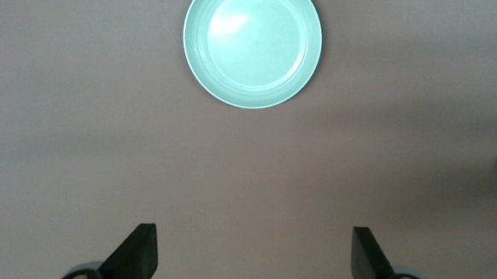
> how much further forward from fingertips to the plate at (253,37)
344mm.
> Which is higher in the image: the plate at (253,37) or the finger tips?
In the image, the plate at (253,37) appears higher than the finger tips.
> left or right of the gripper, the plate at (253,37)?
Left, I think.
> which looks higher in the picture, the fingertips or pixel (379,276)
The fingertips are higher in the picture.
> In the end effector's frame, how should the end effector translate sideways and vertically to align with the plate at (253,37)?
The gripper should go 24mm to the left and 152mm up.
